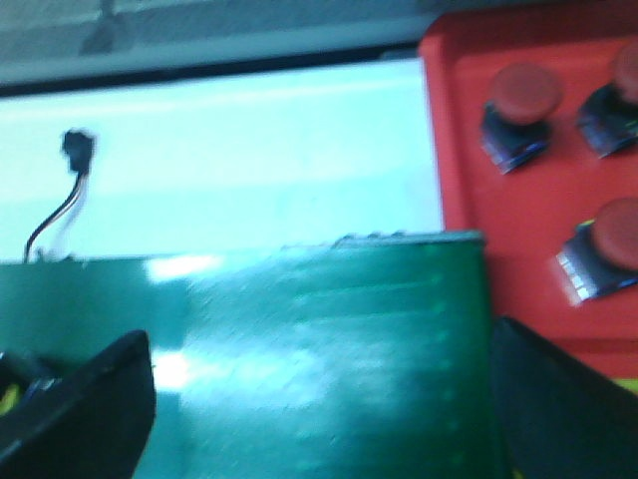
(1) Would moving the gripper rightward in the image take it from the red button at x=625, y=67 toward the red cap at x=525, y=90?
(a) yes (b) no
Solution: b
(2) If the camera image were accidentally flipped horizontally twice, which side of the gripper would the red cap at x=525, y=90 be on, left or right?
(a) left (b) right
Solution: b
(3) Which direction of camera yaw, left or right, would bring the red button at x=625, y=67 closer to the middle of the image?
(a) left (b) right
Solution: b
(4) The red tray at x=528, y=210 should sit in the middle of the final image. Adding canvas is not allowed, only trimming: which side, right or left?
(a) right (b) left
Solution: b
